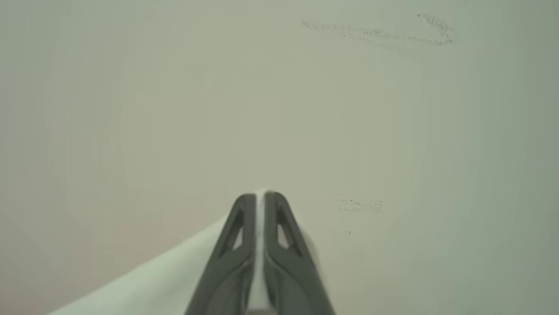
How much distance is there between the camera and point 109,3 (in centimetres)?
29.6

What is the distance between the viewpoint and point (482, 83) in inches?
10.62

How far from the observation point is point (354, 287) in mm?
234

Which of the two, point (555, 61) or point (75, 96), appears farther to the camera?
point (75, 96)

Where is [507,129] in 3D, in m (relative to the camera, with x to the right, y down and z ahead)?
(0.170, -0.021, 0.263)

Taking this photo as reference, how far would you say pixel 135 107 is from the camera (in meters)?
0.290

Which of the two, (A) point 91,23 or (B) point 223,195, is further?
(A) point 91,23

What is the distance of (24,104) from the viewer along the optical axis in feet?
0.938

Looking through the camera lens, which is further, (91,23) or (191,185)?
(91,23)

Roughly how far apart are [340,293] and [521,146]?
0.564 ft

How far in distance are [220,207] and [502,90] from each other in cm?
22.7

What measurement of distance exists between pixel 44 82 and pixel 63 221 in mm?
117

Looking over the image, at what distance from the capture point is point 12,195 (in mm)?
262

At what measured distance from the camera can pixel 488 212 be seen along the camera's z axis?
0.242 m

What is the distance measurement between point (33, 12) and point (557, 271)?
1.479 ft

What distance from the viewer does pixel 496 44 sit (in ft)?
0.883

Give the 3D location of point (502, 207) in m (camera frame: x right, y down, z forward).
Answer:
(0.156, 0.035, 0.243)

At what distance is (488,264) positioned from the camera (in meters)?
0.231

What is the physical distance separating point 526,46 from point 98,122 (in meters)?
0.332

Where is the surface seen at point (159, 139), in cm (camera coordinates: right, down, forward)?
(-9.7, -1.5, 28.1)

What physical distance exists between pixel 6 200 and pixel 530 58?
1.351 ft
